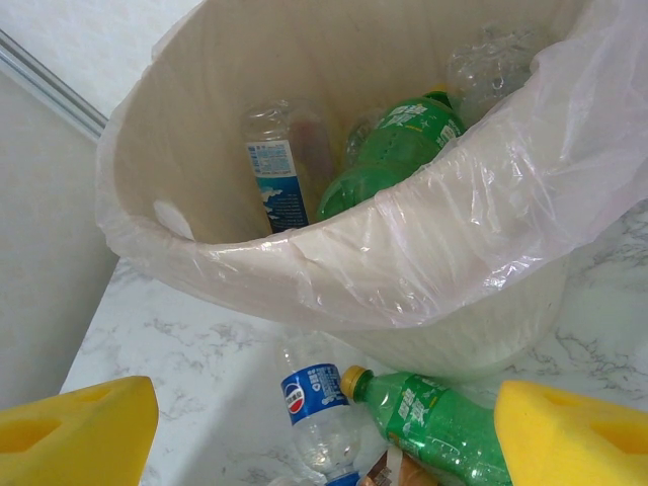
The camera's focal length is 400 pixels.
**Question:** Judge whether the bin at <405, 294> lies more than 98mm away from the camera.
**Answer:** yep

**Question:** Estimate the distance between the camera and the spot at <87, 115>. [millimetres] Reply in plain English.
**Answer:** The picture puts the spot at <87, 115> at a depth of 750mm.

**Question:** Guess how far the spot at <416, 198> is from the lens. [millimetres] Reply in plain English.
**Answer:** The distance between the lens and the spot at <416, 198> is 117mm.

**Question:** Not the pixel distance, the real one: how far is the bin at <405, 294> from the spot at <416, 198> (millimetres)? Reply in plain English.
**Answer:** Measured in 3D, the distance from the bin at <405, 294> to the spot at <416, 198> is 41mm.

